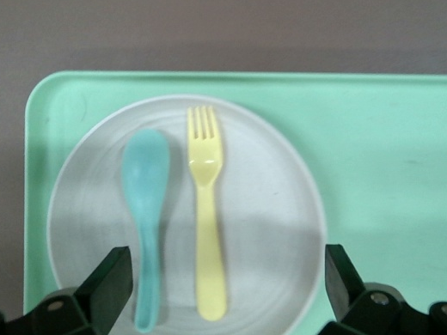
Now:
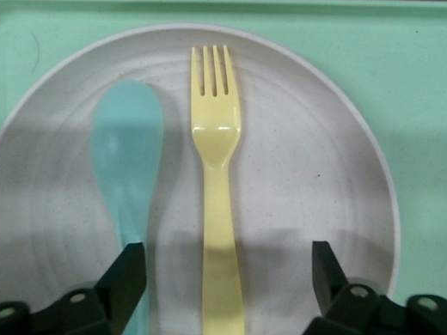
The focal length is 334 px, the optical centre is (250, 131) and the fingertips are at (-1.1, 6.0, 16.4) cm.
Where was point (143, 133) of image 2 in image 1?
[156, 164]
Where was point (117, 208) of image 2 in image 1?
[138, 214]
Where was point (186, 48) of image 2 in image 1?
[185, 107]
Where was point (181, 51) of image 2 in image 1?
[182, 108]
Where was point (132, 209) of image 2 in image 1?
[148, 214]
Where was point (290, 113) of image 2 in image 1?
[255, 150]
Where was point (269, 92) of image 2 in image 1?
[241, 136]
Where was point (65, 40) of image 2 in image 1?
[104, 99]
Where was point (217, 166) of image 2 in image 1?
[206, 186]
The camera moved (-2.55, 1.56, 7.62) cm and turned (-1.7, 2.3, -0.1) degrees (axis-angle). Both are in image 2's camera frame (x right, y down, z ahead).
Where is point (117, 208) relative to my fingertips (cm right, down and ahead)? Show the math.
Same point in image 1: (138, 214)
Lens distortion: small
Without the rotation = (138, 214) rotated by (1.7, -2.3, 0.1) degrees = (124, 204)
Shift in x = 124 - 117 = 7 px, too small to triangulate
Depth ~ 15.6 cm
Right of the camera = (x - centre x) * depth / focal length = (117 - 250) * 15.6 / 334 = -6.2 cm
Down from the camera = (y - centre y) * depth / focal length = (208 - 131) * 15.6 / 334 = 3.6 cm
From the fingertips = (right, down, depth) - fingertips = (-6.2, 3.6, 15.6) - (-1.1, 6.0, 16.4) = (-5.1, -2.4, -0.8) cm
Between the fingers? no
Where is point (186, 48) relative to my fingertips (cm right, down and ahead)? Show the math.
Same point in image 1: (185, 107)
Lens distortion: small
Without the rotation = (185, 107) rotated by (1.7, -2.3, 0.1) degrees = (171, 97)
Shift in y = 97 - 48 = 49 px
Pixels from centre = 97 - 131 = -34 px
Depth = (focal length * move down - pixels from centre * move ahead) / shift = (334 * 1.56 - (-34) * 7.62) / 49 = (521.04 - (-259.08)) / 49 = 780.12 / 49 = 15.9 cm
Right of the camera = (x - centre x) * depth / focal length = (186 - 250) * 15.9 / 334 = -3.0 cm
Down from the camera = (y - centre y) * depth / focal length = (48 - 131) * 15.9 / 334 = -4.0 cm
From the fingertips = (right, down, depth) - fingertips = (-3.0, -4.0, 15.9) - (-1.1, 6.0, 16.4) = (-1.9, -10.0, -0.5) cm
Between the fingers? no
